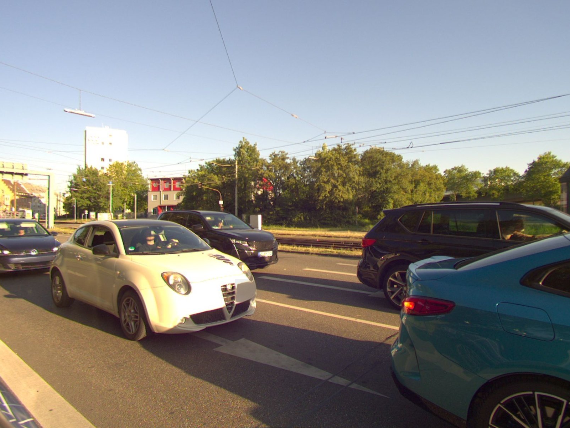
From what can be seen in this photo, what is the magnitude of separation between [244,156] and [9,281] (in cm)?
5335

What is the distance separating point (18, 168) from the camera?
118 feet

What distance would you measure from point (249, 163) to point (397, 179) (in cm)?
2577

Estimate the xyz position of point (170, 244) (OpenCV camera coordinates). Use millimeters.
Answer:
(-1979, 506, 6130)

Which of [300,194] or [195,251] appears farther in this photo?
[300,194]

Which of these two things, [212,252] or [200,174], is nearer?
[212,252]

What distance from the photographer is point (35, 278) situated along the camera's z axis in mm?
8688

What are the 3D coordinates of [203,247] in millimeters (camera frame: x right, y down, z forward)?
(-1259, 503, 5512)

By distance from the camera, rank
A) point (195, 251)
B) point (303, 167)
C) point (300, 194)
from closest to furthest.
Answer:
point (195, 251), point (300, 194), point (303, 167)

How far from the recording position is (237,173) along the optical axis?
209ft

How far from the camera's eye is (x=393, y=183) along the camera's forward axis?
156 feet

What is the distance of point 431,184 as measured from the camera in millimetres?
65238

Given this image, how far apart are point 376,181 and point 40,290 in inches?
1734

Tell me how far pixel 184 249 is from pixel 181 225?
1044 millimetres

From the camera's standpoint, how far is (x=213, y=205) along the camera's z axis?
6445 cm

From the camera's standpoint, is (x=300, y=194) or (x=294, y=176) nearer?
(x=300, y=194)

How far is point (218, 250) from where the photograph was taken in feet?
17.4

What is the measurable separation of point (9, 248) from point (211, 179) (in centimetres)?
5616

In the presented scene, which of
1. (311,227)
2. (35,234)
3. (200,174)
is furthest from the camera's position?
(200,174)

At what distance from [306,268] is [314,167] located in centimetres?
4745

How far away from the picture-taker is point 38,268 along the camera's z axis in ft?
28.8

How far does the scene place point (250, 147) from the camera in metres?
62.6

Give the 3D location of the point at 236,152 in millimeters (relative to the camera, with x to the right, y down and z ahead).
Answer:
(-8708, -10554, 63006)
